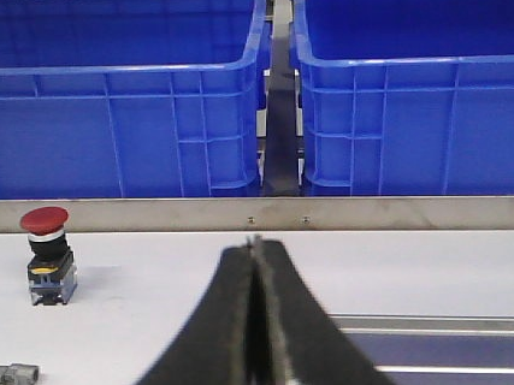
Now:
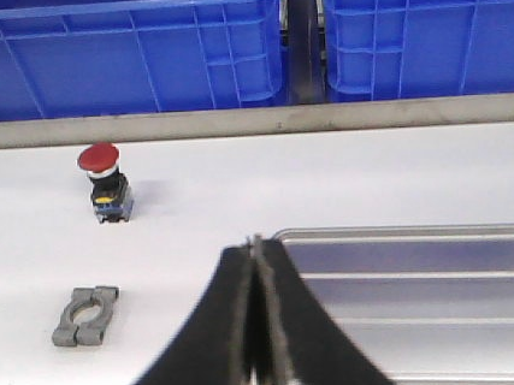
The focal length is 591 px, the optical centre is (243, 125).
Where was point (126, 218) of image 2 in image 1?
[65, 300]
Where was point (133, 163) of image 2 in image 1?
[84, 251]
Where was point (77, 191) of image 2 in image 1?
[15, 274]
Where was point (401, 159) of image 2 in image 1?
[383, 257]
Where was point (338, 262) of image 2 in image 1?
hidden
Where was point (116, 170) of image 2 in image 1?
[62, 236]
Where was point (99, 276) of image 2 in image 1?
[18, 356]
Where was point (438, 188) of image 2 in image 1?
[425, 285]
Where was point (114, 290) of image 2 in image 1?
[33, 369]
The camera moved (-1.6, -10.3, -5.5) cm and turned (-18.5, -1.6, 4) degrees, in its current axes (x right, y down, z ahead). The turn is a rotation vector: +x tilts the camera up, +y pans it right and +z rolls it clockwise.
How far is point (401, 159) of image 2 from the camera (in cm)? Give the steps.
Same point in image 1: (383, 257)
Lens distortion: small
Without the rotation = (383, 257) rotated by (18.5, 1.6, -4) degrees = (400, 54)
Parallax in y = 54 - 159 = -105 px
Pixels from centre = 54 - 125 = -71 px
Depth = (focal length * move down - pixels from centre * move ahead) / parallax = (591 * (-10.3) - (-71) * (-5.5)) / (-105) = (-6087.3 - 390.5) / (-105) = -6477.8 / (-105) = 61.7 cm
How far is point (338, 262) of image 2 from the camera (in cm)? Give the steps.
Same point in image 1: hidden, so can't triangulate
Depth: about 50.6 cm
